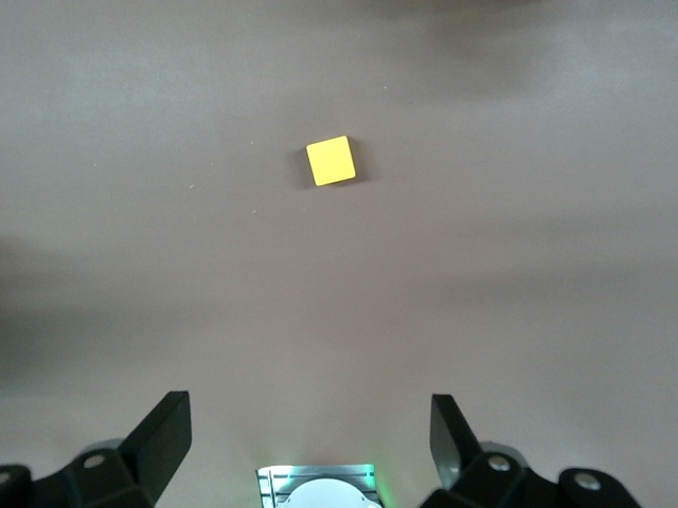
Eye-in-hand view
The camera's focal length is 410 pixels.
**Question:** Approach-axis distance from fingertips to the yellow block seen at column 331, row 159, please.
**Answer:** Around 13.6 inches forward.

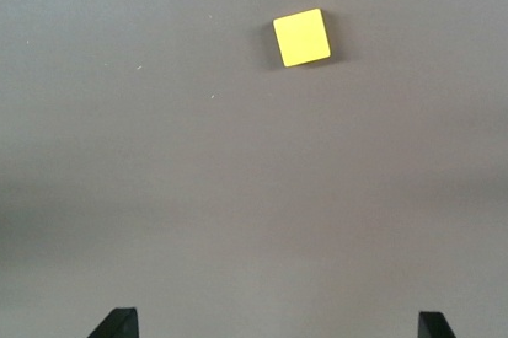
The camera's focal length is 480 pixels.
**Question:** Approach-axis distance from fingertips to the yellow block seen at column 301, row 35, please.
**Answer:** Around 13.5 inches forward.

